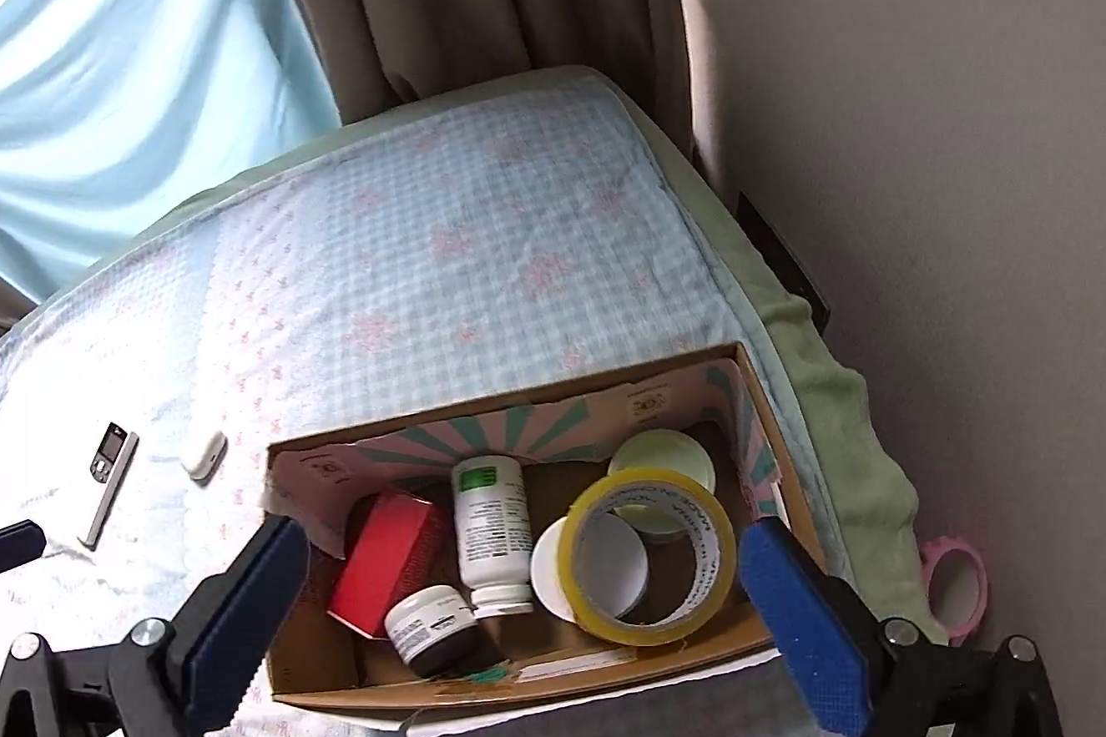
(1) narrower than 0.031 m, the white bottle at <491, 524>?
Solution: No.
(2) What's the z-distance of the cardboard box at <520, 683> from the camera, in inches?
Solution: Roughly 9.3 in.
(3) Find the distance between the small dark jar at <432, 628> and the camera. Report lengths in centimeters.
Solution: Roughly 28.1 cm.
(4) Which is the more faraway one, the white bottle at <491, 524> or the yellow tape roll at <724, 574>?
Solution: The white bottle.
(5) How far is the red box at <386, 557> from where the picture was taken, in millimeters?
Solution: Roughly 321 mm.
